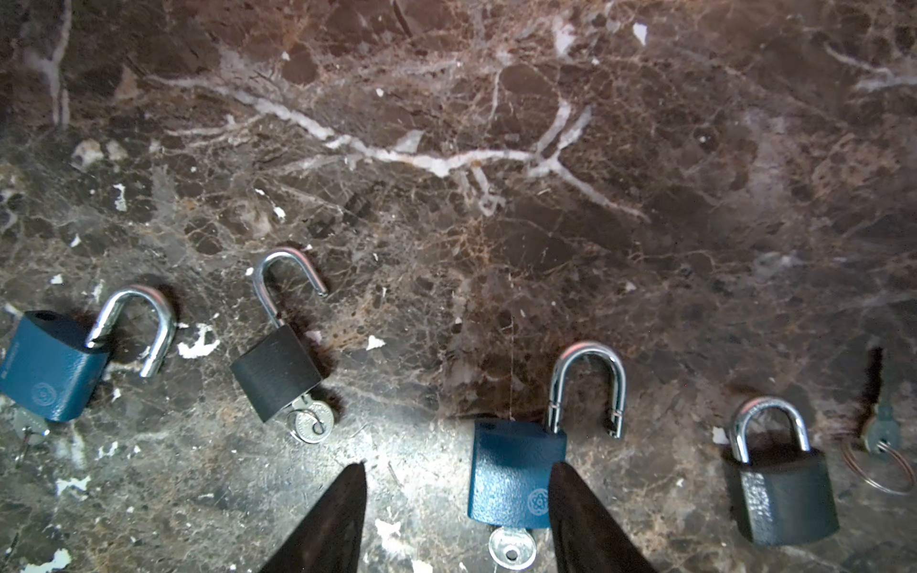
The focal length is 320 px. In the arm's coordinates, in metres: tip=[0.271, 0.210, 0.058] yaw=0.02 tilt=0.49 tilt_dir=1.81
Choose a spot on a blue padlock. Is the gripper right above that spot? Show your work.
Blue padlock: at (517, 452)
Spot straight below the gripper: (463, 421)
Error right in the picture ~ 0.022 m
Error up in the picture ~ -0.006 m
Picture right, in the arm's axes = (cos(yaw), sin(yaw)) = (cos(0.02), sin(0.02)) = (1.000, 0.020)
Picture up, in the arm's axes = (-sin(yaw), cos(yaw)) = (-0.020, 1.000)
Move = error right * picture right + error up * picture up = 0.022 * (1.000, 0.020) + (-0.006) * (-0.020, 1.000) = (0.022, -0.006) m
Goal = tip + move = (0.271, 0.210) + (0.022, -0.006) = (0.293, 0.204) m
Length of the move = sqrt(0.022**2 + (-0.006)**2) = 0.023 m
Lined up (within 0.02 m)? 0.023 >= 0.02, so no
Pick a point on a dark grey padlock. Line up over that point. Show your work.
Dark grey padlock: at (781, 494)
Spot straight below the gripper: (463, 421)
Error right in the picture ~ 0.120 m
Error up in the picture ~ -0.018 m
Picture right, in the arm's axes = (cos(yaw), sin(yaw)) = (cos(0.02), sin(0.02)) = (1.000, 0.020)
Picture up, in the arm's axes = (-sin(yaw), cos(yaw)) = (-0.020, 1.000)
Move = error right * picture right + error up * picture up = 0.120 * (1.000, 0.020) + (-0.018) * (-0.020, 1.000) = (0.120, -0.016) m
Goal = tip + move = (0.271, 0.210) + (0.120, -0.016) = (0.391, 0.194) m
Length of the move = sqrt(0.120**2 + (-0.016)**2) = 0.121 m
Lined up before the move (within 0.02 m)? 0.121 >= 0.02, so no
